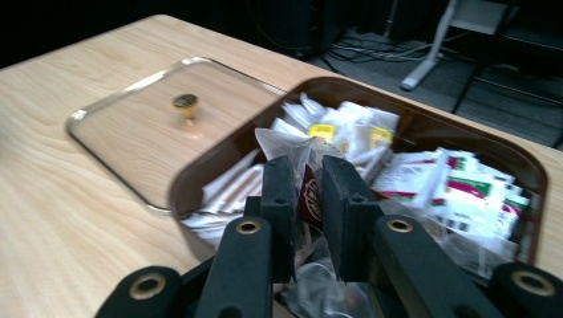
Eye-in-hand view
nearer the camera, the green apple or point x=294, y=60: not found
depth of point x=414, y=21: 1825mm
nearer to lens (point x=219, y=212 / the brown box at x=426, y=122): point x=219, y=212
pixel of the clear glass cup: not in the image
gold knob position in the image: x=185, y=101
